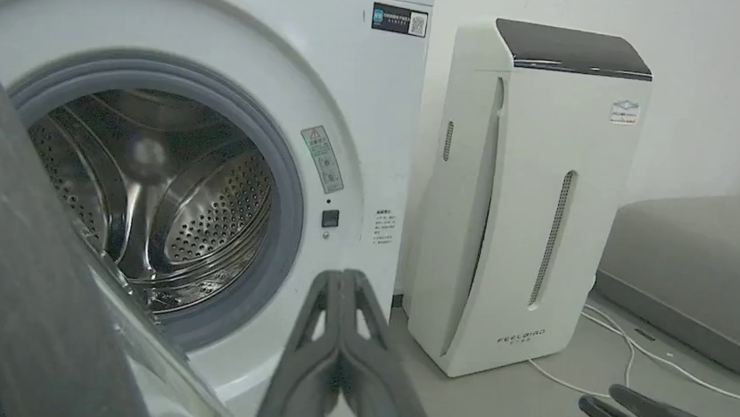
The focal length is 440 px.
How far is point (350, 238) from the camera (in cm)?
55.6
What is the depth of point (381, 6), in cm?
43.8
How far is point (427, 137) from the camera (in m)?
1.090
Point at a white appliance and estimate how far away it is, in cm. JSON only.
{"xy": [549, 84], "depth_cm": 72.9}
